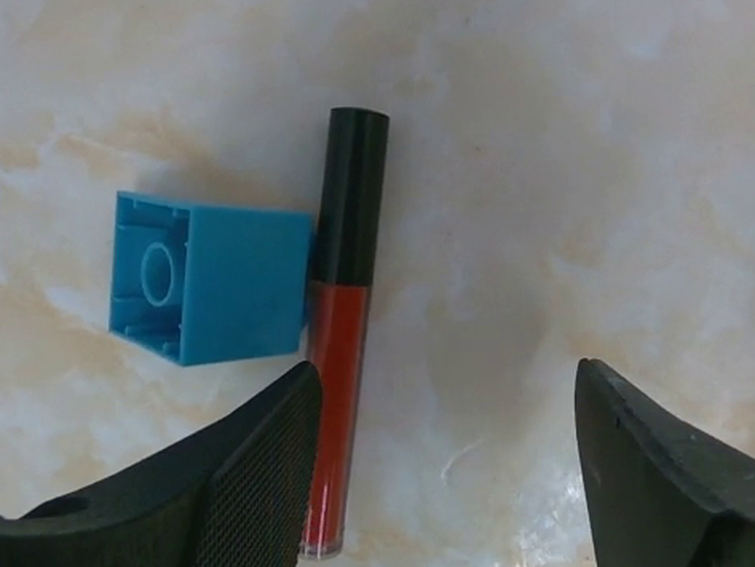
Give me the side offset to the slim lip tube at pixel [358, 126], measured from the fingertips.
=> Around 19 millimetres left.
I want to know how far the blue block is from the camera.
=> Estimated at 133 millimetres.
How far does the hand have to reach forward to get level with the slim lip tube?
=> About 41 millimetres along the axis.
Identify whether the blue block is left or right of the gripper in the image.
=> Left, no doubt.
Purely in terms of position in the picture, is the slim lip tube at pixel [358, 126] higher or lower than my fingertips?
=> In the picture, the slim lip tube at pixel [358, 126] appears higher than the fingertips.
